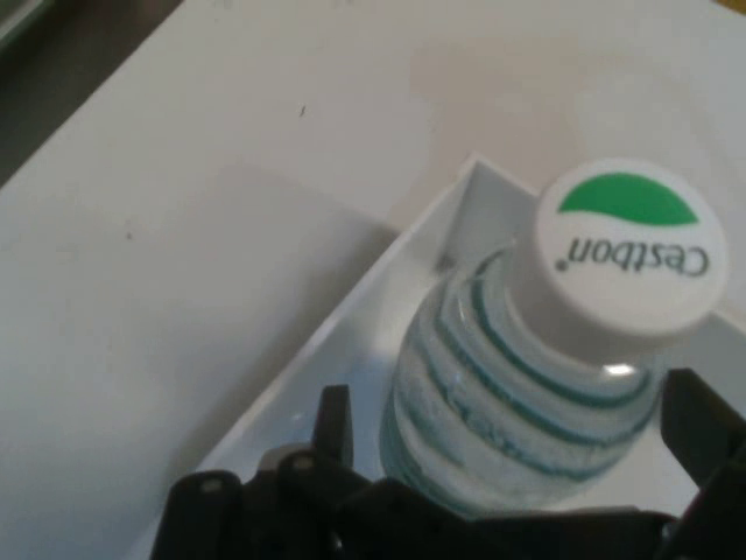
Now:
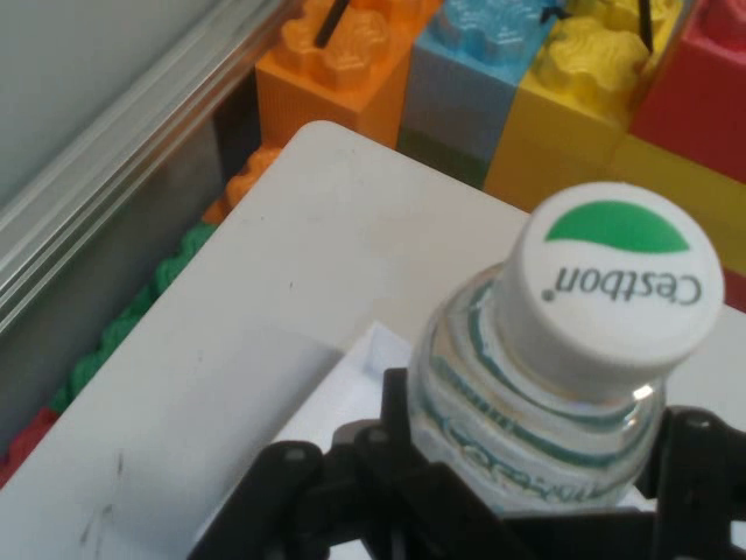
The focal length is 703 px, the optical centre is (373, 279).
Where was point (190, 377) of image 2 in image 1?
[108, 267]
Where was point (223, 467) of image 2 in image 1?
[164, 436]
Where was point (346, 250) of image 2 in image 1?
[396, 54]
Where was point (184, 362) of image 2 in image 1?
[99, 239]
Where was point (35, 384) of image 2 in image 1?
out of view
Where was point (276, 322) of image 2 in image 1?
[271, 174]
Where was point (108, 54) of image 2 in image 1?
out of view
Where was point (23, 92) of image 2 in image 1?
out of view
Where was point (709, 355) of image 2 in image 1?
out of view
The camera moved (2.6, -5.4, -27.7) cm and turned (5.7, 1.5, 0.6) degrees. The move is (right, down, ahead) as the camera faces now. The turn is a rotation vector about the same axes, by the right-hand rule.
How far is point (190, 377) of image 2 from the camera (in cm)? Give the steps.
In image 1: (108, 267)
Lens distortion: small
Without the rotation = (108, 267) rotated by (-5.7, -1.5, -0.6) degrees = (86, 340)
Shift in x = 86 - 190 = -104 px
Pixels from centre = 86 - 373 = -287 px
Depth = (focal length * move right - pixels from centre * move ahead) / shift = (703 * 2.6 - (-287) * (-27.7)) / (-104) = (1827.8 - 7949.9) / (-104) = -6122.1 / (-104) = 58.9 cm
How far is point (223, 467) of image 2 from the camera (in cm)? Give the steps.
In image 1: (164, 436)
Lens distortion: small
Without the rotation = (164, 436) rotated by (-5.7, -1.5, -0.6) degrees = (140, 515)
Shift in x = 140 - 223 = -83 px
Pixels from centre = 140 - 373 = -233 px
Depth = (focal length * move right - pixels from centre * move ahead) / shift = (703 * 2.6 - (-233) * (-27.7)) / (-83) = (1827.8 - 6454.1) / (-83) = -4626.3 / (-83) = 55.7 cm
